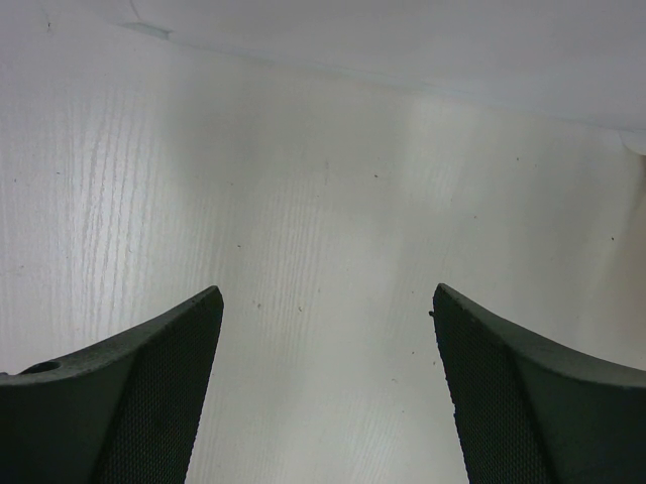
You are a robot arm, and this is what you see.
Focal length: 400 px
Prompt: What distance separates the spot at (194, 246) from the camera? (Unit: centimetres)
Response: It's 25 centimeters away.

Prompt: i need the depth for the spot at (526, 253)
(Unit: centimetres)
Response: Depth: 35 centimeters.

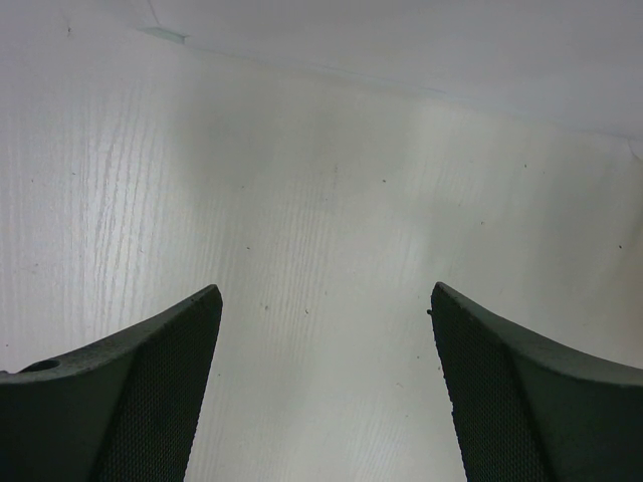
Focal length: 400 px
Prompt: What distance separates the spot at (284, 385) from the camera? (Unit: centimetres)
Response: It's 31 centimeters away.

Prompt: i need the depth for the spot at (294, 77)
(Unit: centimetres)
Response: Depth: 24 centimeters.

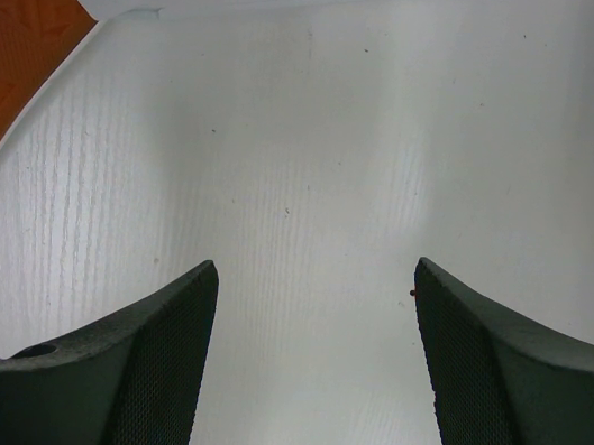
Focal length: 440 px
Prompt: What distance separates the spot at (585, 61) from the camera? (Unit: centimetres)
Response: It's 32 centimeters away.

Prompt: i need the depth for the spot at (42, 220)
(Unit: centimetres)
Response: Depth: 24 centimeters.

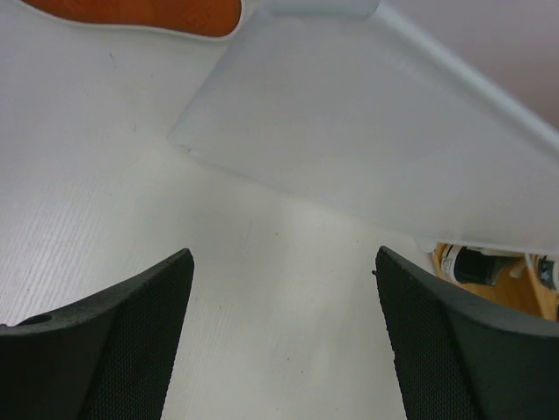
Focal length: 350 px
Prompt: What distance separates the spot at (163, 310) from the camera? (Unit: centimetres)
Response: It's 11 centimeters away.

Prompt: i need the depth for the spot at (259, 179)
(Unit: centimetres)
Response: Depth: 42 centimeters.

